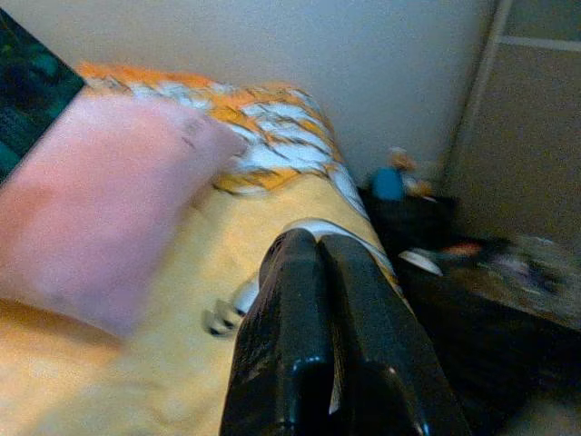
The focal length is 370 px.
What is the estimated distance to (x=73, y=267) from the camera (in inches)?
11.02

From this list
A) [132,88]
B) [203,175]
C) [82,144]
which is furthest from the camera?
[132,88]

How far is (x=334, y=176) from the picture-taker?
0.644 meters

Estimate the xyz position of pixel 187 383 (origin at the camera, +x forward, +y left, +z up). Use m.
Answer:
(0.279, 0.078, -0.123)

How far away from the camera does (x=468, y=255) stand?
1012mm

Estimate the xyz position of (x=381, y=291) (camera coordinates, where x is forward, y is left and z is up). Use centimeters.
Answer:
(7.1, -1.7, -1.4)

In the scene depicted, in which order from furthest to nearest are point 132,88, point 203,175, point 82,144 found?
point 132,88 → point 203,175 → point 82,144

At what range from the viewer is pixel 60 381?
27.6 centimetres

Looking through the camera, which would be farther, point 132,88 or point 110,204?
point 132,88

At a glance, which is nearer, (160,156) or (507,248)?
(160,156)

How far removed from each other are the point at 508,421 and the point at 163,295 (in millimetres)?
933

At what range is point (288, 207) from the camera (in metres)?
0.502

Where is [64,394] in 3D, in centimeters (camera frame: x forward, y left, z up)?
(26.9, 16.5, -12.7)

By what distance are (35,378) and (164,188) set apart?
18.1 centimetres

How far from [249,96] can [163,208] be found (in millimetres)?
829

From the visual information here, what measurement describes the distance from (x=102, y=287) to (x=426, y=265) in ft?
2.800

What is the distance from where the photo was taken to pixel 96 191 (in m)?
0.311

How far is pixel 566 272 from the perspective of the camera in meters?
0.858

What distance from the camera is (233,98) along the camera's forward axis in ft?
3.495

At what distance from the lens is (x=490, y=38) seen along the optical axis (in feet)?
4.056

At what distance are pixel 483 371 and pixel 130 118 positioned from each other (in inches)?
35.54

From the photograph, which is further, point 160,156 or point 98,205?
point 160,156

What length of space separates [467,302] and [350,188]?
438mm
